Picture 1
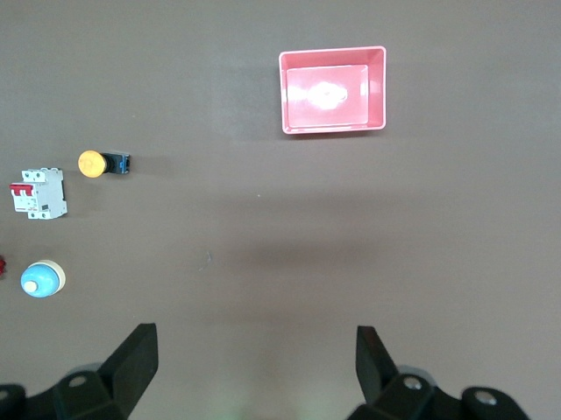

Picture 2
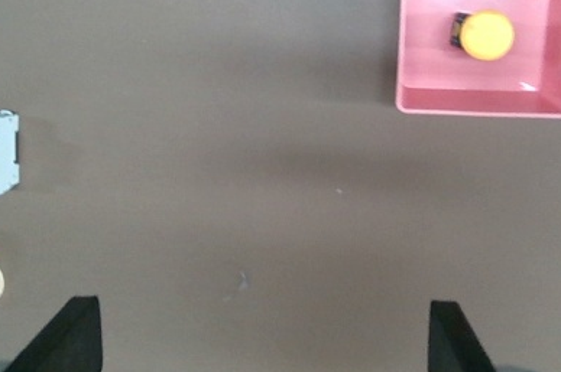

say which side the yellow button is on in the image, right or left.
Right
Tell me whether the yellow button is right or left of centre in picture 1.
Left
